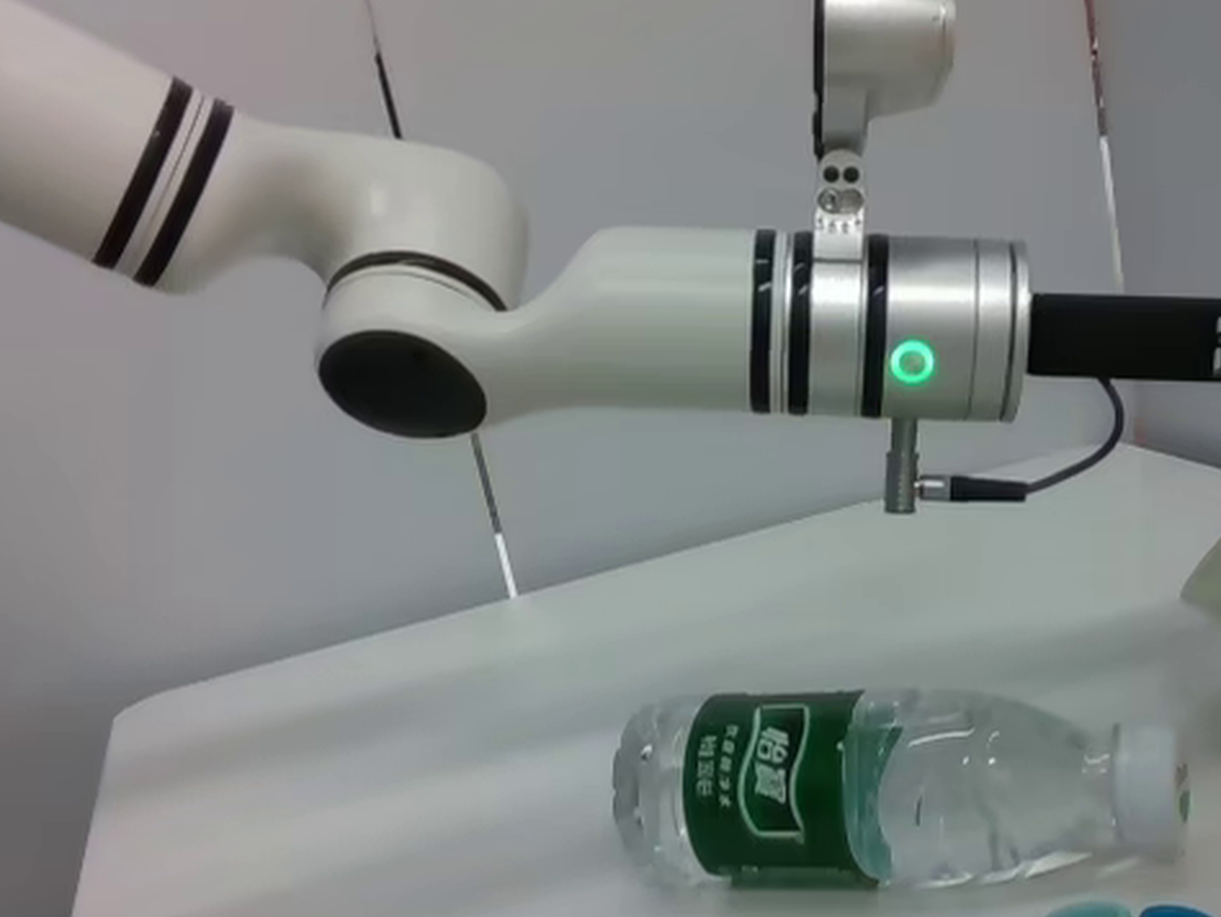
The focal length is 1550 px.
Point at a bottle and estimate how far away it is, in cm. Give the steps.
Position in the image: (879, 786)
Edge pixels: (616, 789), (1186, 789)
Size in the image = 1186 − 616 = 570 px
Real size ≈ 18.4 cm
Distance from the camera = focal length × real size / size in the image = 1550 × 18.4 / 570 = 50.0 cm
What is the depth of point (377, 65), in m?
0.812
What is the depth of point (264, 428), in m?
0.840
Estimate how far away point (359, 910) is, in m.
0.548
